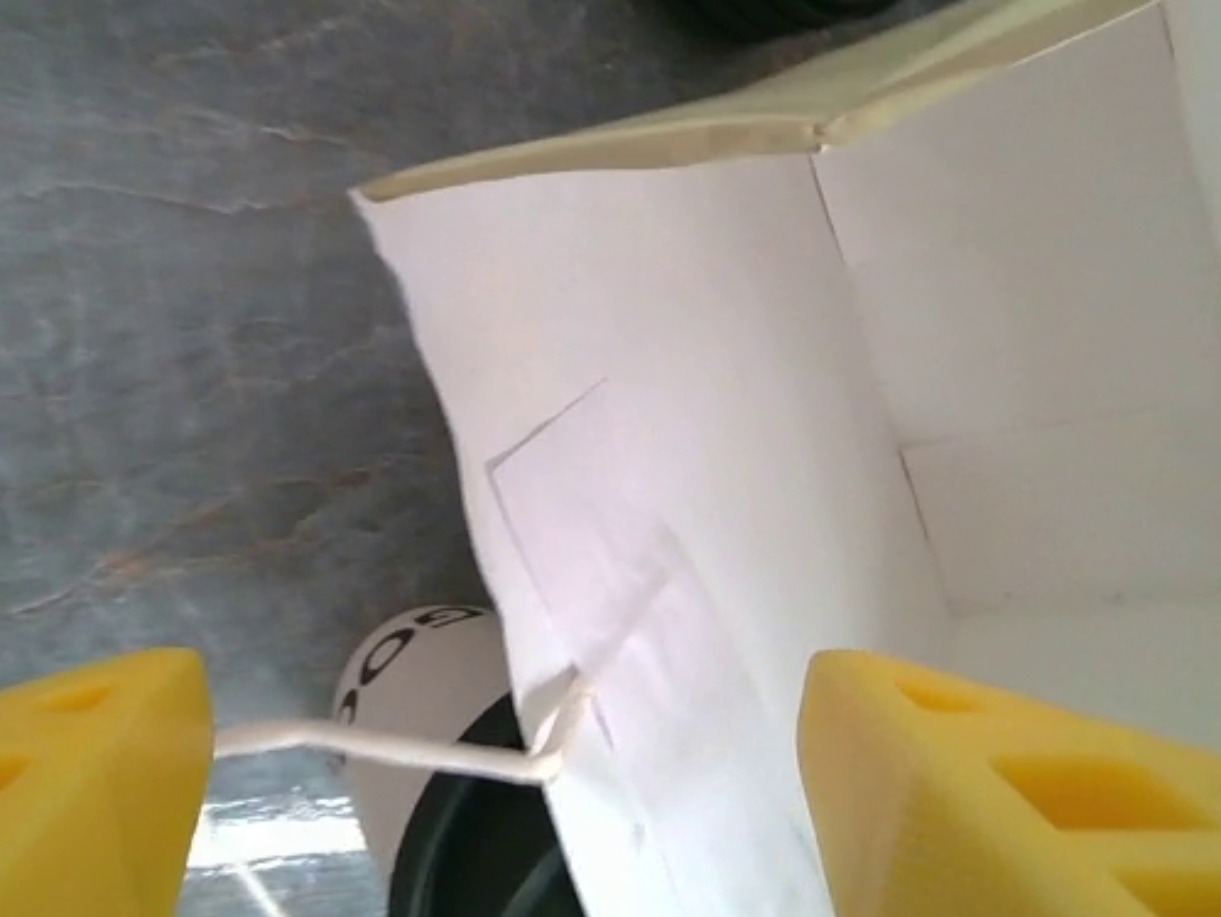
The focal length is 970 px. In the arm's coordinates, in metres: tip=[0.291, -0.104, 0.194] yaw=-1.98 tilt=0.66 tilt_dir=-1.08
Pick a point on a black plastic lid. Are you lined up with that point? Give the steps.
Black plastic lid: at (479, 859)
Spot straight below the gripper: (216, 496)
Offset right in the image: about 0.026 m
Offset up in the image: about -0.051 m
Image right, in the arm's axes = (cos(yaw), sin(yaw)) = (cos(-1.98), sin(-1.98)) = (-0.398, -0.917)
Image up, in the arm's axes = (-sin(yaw), cos(yaw)) = (0.917, -0.398)
Move = offset right * image right + offset up * image up = 0.026 * (-0.398, -0.917) + (-0.051) * (0.917, -0.398) = (-0.057, -0.004) m
Goal = tip + move = (0.291, -0.104) + (-0.057, -0.004) = (0.234, -0.108) m
Distance to move = sqrt((-0.057)^2 + (-0.004)^2) = 0.057 m
Lined up (within 0.02 m)? 0.057 >= 0.02, so no
